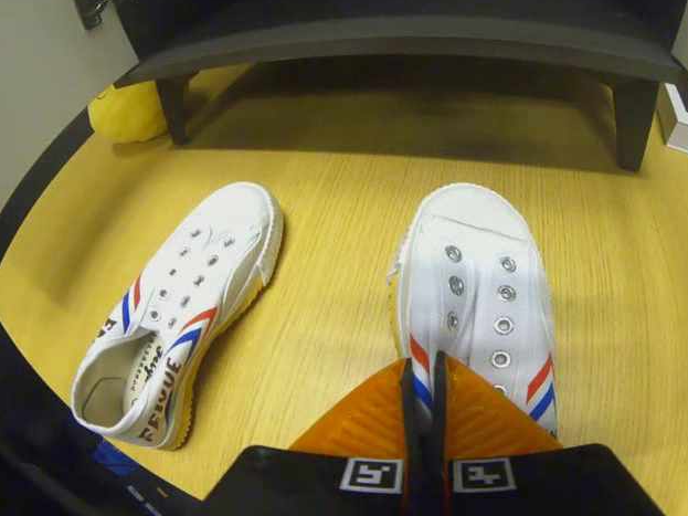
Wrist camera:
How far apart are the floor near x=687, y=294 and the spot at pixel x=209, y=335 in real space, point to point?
30.7 centimetres
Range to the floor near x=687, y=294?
15.3 centimetres
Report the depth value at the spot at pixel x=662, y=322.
15.2 centimetres
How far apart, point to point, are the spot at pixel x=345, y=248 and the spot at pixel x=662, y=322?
22.0 centimetres
